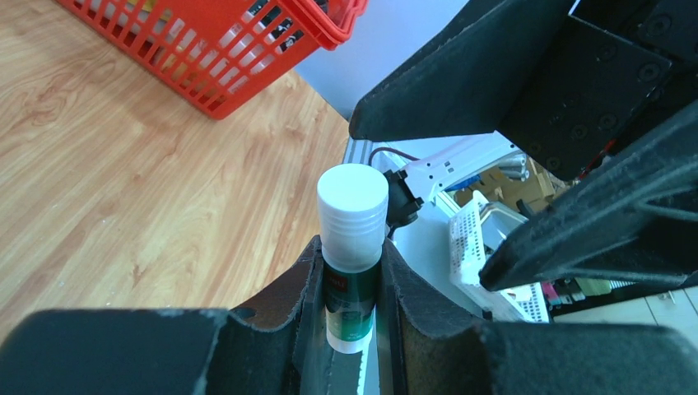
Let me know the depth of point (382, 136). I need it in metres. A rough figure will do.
0.12m
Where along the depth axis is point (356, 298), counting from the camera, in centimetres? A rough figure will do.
12cm
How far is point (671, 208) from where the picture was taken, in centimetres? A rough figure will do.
9cm
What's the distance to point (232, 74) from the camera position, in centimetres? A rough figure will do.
44cm
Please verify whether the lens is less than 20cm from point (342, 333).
yes
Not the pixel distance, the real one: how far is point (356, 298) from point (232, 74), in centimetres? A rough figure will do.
40cm
